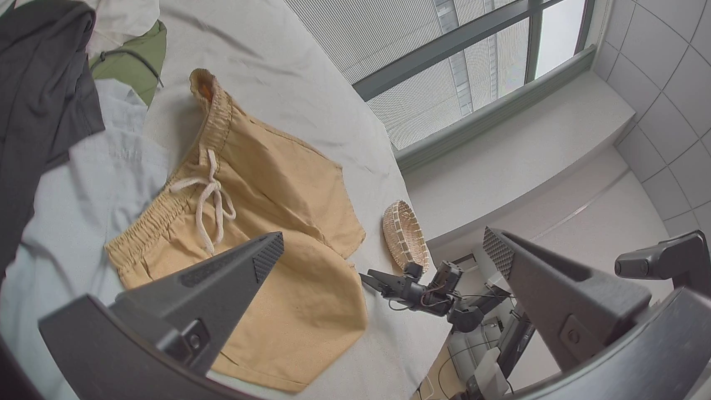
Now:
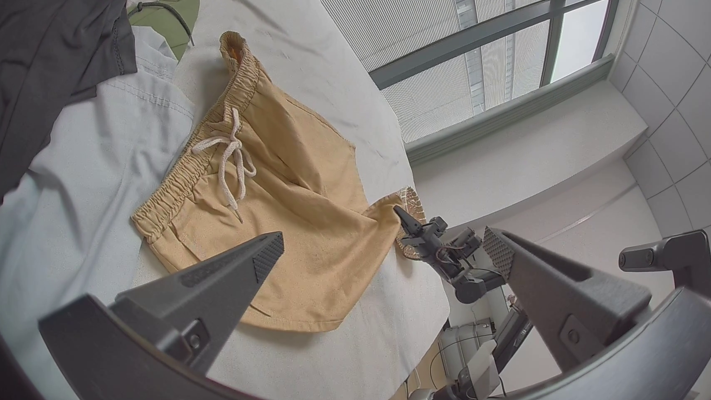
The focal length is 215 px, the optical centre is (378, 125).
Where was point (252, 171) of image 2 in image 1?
[232, 214]
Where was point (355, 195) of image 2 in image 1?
[345, 217]
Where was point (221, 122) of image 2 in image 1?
[197, 165]
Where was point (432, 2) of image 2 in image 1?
[411, 9]
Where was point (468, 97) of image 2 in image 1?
[455, 98]
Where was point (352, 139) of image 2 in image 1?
[338, 158]
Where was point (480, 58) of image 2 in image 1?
[464, 58]
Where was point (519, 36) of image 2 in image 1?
[500, 35]
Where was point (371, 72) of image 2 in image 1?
[355, 84]
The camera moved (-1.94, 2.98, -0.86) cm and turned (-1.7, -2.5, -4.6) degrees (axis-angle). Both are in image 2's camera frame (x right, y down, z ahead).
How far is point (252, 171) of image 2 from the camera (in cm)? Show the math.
In image 1: (232, 214)
Lens distortion: too large to triangulate
Depth ≈ 25.1 cm
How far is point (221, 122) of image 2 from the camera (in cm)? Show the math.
In image 1: (197, 165)
Lens distortion: too large to triangulate
Depth ≈ 21.7 cm
